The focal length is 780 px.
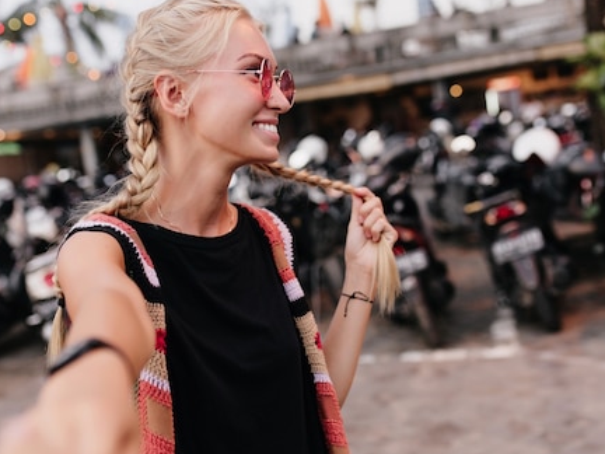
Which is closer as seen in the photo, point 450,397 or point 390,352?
point 450,397

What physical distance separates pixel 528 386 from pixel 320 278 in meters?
2.97

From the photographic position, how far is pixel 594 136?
7.40 meters

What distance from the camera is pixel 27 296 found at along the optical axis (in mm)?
7160

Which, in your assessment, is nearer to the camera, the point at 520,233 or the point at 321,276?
the point at 520,233

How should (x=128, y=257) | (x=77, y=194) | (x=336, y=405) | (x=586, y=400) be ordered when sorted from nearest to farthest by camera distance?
(x=128, y=257)
(x=336, y=405)
(x=586, y=400)
(x=77, y=194)

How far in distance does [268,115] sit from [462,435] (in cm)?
308

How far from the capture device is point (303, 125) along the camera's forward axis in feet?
85.8

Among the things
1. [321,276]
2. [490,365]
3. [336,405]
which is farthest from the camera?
[321,276]

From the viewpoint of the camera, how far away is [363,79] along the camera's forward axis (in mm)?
22904

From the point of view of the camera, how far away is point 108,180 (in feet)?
23.5

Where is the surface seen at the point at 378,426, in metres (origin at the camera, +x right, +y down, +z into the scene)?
(0.43, 1.14, 4.48)

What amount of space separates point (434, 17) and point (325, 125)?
20.5 feet

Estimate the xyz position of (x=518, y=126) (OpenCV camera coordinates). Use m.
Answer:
(2.78, -1.29, 10.14)

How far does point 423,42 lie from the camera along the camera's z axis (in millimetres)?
22865

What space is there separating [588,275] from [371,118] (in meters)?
20.5

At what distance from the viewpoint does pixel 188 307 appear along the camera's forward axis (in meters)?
1.45

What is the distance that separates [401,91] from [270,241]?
25.6m

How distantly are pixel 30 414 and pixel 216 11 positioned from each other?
1.03 metres

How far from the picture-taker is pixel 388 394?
4.99 meters

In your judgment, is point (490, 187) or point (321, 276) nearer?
point (490, 187)

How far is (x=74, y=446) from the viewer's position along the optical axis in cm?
64

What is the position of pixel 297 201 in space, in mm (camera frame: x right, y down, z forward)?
(-46, -237, 7122)
